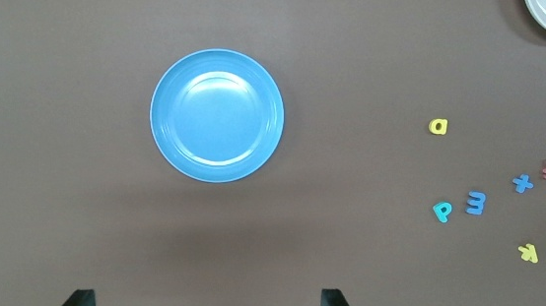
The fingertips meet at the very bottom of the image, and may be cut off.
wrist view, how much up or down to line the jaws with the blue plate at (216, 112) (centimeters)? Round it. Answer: up: 9
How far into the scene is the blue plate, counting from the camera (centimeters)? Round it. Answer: 58
